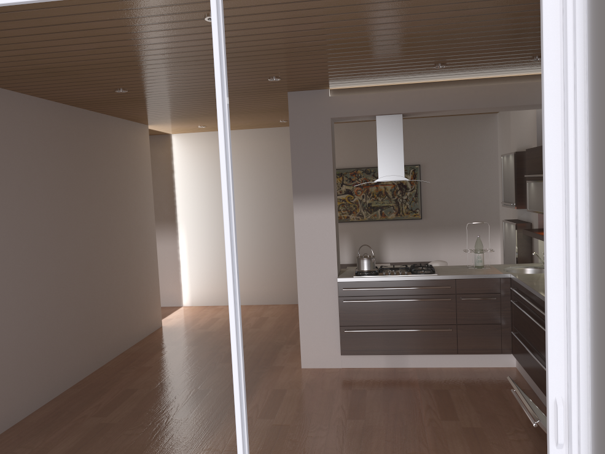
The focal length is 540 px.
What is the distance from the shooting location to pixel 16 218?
4507mm

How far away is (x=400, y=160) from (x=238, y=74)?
5.82 ft

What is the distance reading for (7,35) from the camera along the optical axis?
9.83 feet

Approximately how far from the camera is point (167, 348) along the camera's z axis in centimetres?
634

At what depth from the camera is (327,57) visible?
153 inches

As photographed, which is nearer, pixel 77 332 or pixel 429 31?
pixel 429 31

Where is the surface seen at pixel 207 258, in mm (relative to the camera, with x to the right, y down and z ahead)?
(-1476, 489, 8500)

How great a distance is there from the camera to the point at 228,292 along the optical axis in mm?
1876

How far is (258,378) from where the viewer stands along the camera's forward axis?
5.16m

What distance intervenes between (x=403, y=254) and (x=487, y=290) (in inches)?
121

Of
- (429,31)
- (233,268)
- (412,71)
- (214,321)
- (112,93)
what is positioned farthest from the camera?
(214,321)

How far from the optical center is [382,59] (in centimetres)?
402

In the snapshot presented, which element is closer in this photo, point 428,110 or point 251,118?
point 428,110

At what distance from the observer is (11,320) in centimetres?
439

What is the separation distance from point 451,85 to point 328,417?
312cm

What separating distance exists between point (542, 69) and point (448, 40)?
1.98 meters

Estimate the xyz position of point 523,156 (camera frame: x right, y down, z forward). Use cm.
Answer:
(229, -73, 565)

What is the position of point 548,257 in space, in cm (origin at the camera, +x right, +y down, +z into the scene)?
(79, 10, 175)

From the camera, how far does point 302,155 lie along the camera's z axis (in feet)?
17.2

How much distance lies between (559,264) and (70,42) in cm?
288

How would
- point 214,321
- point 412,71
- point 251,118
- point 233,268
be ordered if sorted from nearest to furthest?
point 233,268
point 412,71
point 251,118
point 214,321

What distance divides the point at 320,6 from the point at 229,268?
1.59m

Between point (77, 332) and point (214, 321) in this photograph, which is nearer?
point (77, 332)
